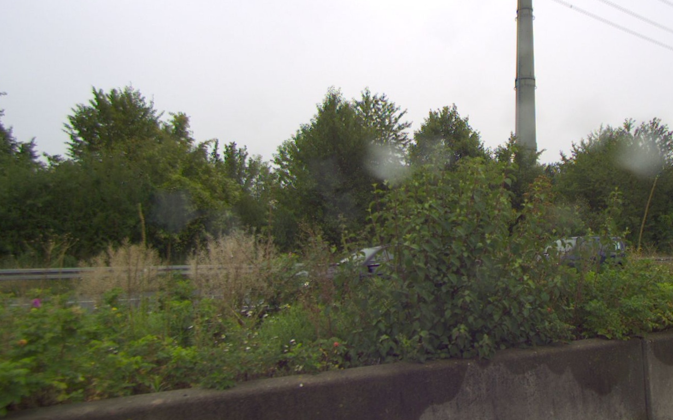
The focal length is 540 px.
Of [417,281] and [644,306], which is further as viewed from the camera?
[644,306]

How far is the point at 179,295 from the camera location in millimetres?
4007

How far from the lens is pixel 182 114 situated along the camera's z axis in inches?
1202

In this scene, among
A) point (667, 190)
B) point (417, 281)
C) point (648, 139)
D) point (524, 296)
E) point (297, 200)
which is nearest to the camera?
point (417, 281)

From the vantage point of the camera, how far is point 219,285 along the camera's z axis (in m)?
3.35

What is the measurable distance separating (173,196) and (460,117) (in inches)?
906

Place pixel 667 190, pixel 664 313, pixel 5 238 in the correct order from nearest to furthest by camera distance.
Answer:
pixel 664 313 < pixel 5 238 < pixel 667 190

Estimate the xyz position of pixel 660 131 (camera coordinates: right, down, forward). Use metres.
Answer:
(21.61, -5.10, 33.55)

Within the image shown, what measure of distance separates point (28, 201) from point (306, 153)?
11.1 m

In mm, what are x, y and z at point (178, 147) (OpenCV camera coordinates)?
(-7792, -3020, 28395)

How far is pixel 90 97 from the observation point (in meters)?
30.1

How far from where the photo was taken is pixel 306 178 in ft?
83.1

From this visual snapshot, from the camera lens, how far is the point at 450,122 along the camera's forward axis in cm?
3815

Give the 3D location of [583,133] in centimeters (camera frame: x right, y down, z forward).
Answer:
(2008, -600, 4165)

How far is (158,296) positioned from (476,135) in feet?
123

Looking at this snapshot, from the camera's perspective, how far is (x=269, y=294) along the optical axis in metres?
4.00

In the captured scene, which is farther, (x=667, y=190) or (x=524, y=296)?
(x=667, y=190)

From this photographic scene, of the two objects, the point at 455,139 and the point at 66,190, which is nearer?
the point at 66,190

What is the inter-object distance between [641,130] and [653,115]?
1.26 meters

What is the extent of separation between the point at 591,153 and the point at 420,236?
43.3 m

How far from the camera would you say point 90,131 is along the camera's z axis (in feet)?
95.5

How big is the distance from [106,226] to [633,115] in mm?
32423

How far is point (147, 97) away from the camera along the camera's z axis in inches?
1221
